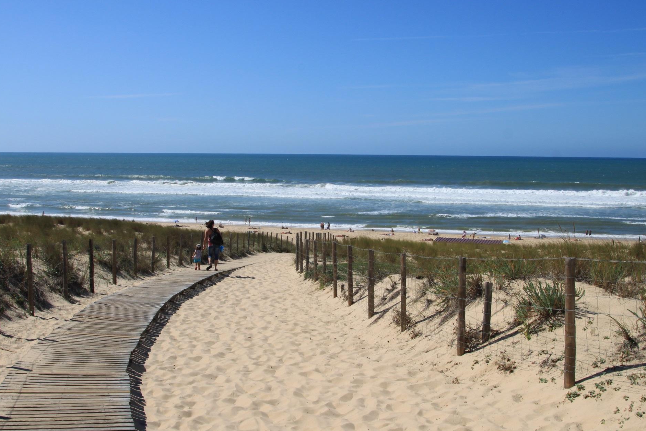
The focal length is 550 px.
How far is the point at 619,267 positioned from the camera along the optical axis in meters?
8.29

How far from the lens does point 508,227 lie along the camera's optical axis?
3754cm

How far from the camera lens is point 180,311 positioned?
10.8 meters

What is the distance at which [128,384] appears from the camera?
20.0 feet

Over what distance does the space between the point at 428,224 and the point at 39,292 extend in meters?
32.3

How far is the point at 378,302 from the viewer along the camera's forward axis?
33.7 ft

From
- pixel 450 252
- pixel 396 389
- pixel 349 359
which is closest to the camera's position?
pixel 396 389

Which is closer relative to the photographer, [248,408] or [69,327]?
[248,408]

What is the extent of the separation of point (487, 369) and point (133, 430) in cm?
404

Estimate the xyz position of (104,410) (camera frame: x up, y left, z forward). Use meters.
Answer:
(-1.90, 2.13, 5.26)

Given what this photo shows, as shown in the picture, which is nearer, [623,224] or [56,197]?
[623,224]

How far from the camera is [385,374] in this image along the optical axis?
7.08 metres

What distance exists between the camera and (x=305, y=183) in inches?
2861

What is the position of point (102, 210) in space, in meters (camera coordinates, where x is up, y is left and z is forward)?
(0.43, 18.74, 46.23)

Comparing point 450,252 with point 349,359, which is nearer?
point 349,359

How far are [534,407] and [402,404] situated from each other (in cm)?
137

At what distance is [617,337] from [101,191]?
64.8 meters

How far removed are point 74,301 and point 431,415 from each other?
745 centimetres

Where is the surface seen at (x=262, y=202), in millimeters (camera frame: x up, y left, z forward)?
(1286, 6071, 54593)

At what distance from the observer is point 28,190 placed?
204 ft

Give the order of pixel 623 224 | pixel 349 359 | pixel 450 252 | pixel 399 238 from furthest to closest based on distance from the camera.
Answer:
pixel 623 224 → pixel 399 238 → pixel 450 252 → pixel 349 359

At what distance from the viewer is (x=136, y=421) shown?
17.2 ft

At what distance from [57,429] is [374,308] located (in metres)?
6.17
